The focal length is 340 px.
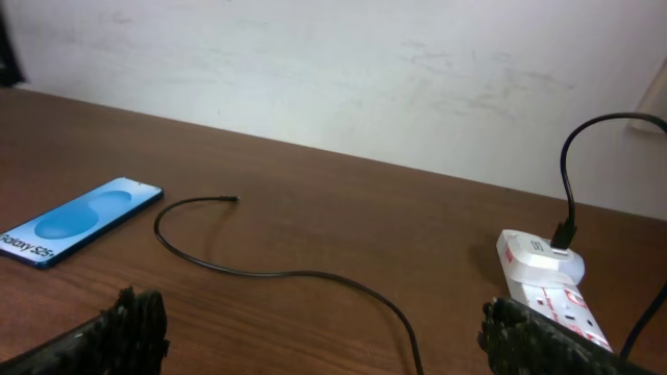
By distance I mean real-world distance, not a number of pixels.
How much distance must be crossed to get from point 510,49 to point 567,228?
0.306 metres

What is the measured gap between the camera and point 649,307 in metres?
0.354

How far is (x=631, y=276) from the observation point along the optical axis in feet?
1.378

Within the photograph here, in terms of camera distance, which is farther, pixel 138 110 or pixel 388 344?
pixel 138 110

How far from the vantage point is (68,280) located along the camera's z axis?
30.4 centimetres

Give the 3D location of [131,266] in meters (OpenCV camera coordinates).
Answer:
(-0.194, 0.078, 0.329)

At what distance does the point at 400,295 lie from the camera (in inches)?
13.39

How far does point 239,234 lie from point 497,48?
1.518 ft

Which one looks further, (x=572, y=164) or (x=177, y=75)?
(x=177, y=75)

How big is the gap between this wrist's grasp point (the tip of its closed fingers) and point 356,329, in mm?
224

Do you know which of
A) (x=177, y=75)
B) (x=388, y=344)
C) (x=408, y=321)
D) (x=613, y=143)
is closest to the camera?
(x=388, y=344)

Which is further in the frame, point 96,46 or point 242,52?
point 96,46

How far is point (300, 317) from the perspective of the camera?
301mm

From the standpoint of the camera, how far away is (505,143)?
0.571 meters

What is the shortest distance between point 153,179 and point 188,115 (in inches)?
9.45

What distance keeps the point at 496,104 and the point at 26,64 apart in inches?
36.34

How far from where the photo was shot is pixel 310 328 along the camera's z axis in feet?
0.956

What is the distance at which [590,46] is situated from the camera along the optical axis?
1.590 feet

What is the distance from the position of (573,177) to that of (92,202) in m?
0.720

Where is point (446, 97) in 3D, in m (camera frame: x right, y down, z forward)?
(0.192, -0.147, 0.557)

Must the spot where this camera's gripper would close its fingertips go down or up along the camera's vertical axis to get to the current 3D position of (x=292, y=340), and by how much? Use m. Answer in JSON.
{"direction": "down", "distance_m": 0.093}

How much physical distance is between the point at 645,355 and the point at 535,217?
0.780 ft

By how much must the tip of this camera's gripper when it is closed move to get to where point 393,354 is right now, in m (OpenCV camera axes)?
(0.053, 0.105, 0.185)

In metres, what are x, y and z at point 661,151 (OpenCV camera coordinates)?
(0.520, -0.055, 0.527)

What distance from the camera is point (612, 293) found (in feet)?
1.269

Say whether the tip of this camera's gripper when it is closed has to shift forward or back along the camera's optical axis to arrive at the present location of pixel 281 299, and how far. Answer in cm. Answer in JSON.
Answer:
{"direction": "forward", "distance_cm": 22.2}

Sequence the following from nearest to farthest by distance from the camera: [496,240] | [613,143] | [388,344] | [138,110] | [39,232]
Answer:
[388,344], [39,232], [496,240], [613,143], [138,110]
